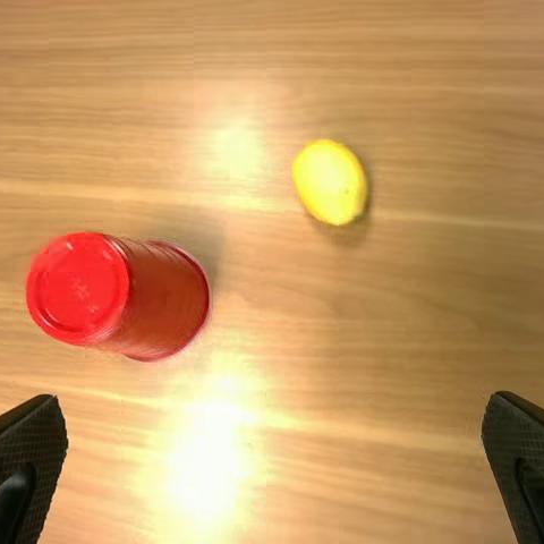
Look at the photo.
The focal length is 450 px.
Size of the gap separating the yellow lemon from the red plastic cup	0.090 metres
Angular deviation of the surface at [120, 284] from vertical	87°
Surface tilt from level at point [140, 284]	80°
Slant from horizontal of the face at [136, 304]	79°
